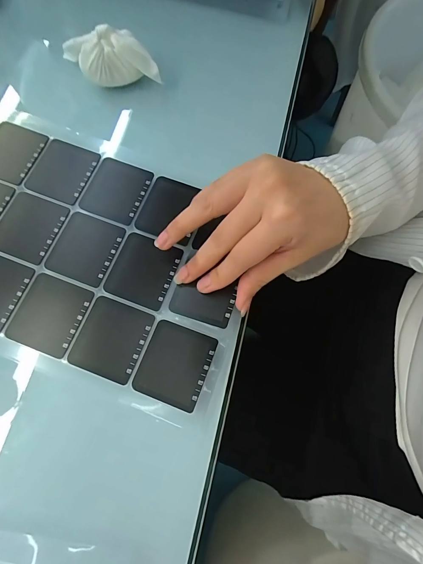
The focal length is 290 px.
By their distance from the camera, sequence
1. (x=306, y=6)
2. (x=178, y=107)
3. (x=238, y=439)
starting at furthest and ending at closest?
(x=306, y=6) → (x=178, y=107) → (x=238, y=439)

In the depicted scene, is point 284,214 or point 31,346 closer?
point 284,214

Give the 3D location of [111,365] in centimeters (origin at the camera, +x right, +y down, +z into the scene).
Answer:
(-7.5, 6.2, 22.1)

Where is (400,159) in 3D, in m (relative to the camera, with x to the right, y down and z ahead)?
(0.142, -0.092, 0.221)

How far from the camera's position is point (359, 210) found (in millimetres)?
198

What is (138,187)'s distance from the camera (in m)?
0.26

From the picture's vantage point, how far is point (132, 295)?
23.6 centimetres

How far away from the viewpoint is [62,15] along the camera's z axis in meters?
0.40

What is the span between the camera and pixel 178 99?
0.51m

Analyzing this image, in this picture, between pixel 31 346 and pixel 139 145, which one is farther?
pixel 139 145

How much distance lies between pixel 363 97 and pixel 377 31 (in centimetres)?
16.1

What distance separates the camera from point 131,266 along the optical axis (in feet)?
0.80

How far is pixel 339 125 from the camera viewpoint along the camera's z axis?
0.73 m

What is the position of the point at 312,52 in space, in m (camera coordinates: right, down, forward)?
(0.224, -0.510, 0.653)

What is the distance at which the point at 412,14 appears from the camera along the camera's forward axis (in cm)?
65.7

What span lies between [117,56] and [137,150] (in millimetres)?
362

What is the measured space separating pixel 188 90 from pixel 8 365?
1.564 feet

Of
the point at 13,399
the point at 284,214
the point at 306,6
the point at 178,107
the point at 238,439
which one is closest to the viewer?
the point at 284,214

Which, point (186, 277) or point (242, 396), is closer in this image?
point (186, 277)

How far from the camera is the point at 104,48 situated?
0.27m

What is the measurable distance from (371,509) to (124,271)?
30.0 cm

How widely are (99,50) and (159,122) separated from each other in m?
0.31

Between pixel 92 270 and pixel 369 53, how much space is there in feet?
2.81
